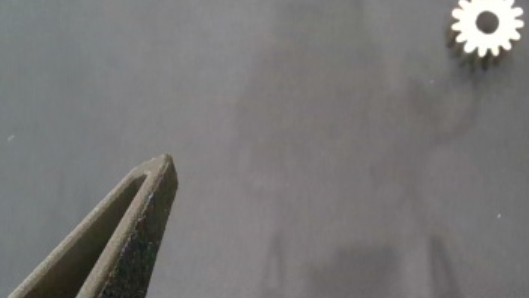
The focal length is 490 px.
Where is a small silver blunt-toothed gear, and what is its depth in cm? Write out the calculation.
Position in the image: (486, 24)
Edge pixels: (458, 2), (509, 47)
Size in the image = √((509 - 458)² + (47 - 2)²) = 68 px
Physical size ≈ 4.1 cm
Distance = focal length × physical size / size in the image = 490 × 4.1 / 68 = 29.5 cm
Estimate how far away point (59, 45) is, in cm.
34.5
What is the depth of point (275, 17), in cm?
33.5
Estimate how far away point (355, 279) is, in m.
0.317
